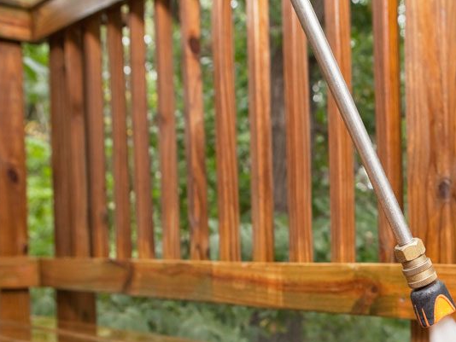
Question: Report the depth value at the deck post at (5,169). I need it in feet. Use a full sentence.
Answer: The distance between the lens and the deck post at (5,169) is 13.5 ft.

